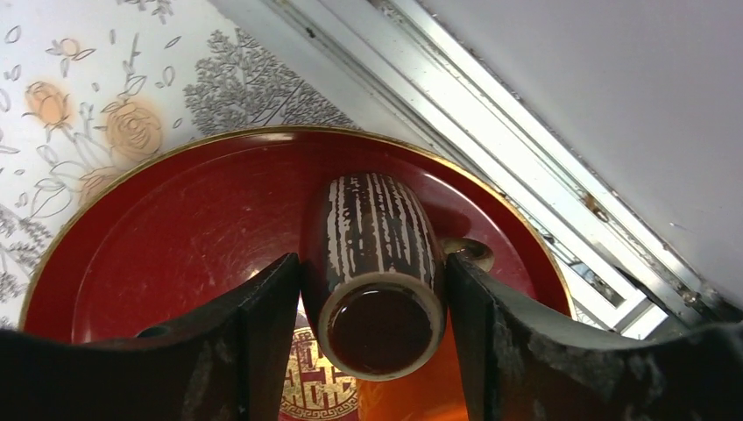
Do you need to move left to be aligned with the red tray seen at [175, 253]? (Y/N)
Y

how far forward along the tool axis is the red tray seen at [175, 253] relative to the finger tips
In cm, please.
3.2 centimeters forward.

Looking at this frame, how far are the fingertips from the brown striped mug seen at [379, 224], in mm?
The brown striped mug seen at [379, 224] is 25 millimeters away.

